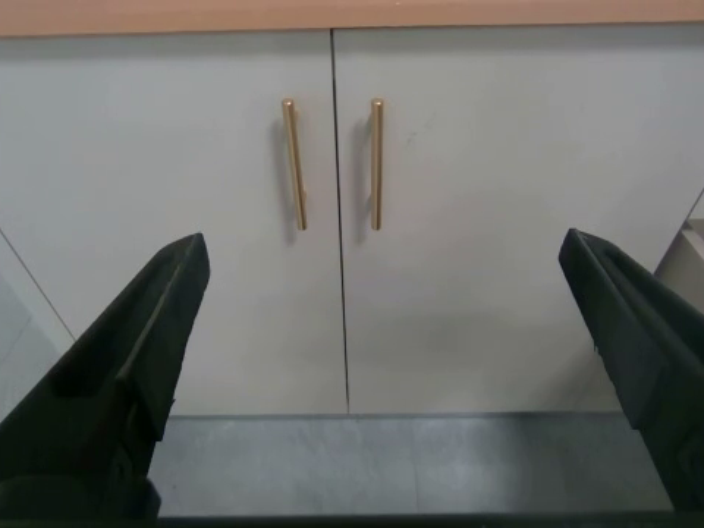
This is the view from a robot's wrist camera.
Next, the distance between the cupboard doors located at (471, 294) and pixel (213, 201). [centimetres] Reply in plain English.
Pixel (213, 201) lies at a distance from the cupboard doors located at (471, 294) of about 36.5 centimetres.
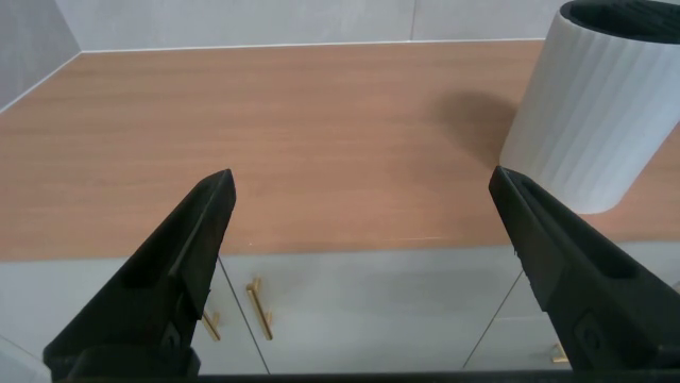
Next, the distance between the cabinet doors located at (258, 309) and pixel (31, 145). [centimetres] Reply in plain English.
Pixel (31, 145) lies at a distance from the cabinet doors located at (258, 309) of about 45.5 centimetres.
